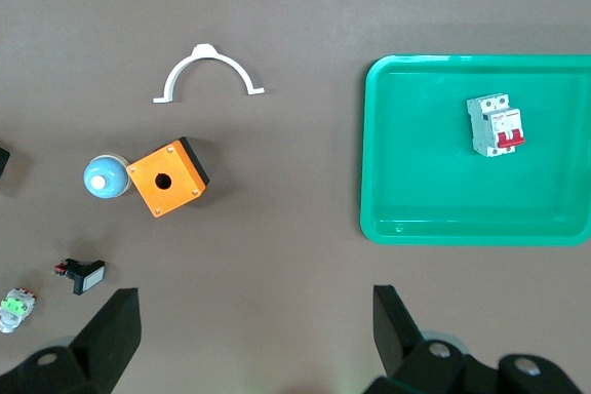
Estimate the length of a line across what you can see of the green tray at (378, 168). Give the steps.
Actual span ≈ 26.6 cm
Edge pixels: (483, 54), (483, 245)
Span in the image = 245 − 54 = 191 px
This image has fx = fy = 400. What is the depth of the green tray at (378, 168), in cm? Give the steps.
Distance = focal length × actual span ÷ span in the image = 400 × 26.6 ÷ 191 = 55.7 cm
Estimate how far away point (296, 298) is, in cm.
61.6
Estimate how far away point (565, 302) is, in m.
0.604
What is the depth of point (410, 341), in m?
0.113
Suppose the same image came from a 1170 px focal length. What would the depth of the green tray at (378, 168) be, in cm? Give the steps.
Distance = focal length × actual span ÷ span in the image = 1170 × 26.6 ÷ 191 = 162.9 cm
